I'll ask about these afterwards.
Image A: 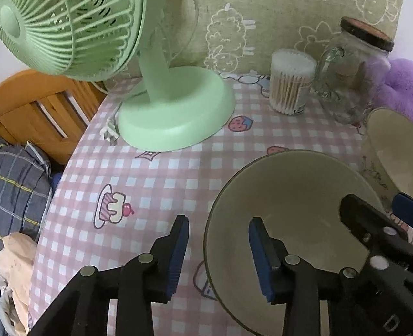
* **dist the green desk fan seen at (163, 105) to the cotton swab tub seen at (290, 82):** 162 mm
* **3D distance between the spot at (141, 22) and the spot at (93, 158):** 207 mm
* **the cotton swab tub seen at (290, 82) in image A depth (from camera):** 203 mm
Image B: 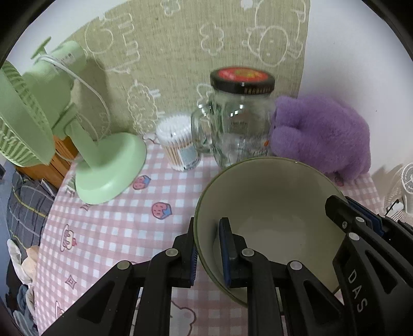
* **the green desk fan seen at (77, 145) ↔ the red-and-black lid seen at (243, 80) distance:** 268 mm
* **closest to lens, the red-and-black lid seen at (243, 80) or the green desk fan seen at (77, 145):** the red-and-black lid
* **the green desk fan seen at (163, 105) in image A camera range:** 248 mm
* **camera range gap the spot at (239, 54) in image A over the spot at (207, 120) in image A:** 49 mm
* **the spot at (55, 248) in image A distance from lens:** 178 mm
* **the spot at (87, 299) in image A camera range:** 48 mm
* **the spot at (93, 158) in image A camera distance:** 243 mm
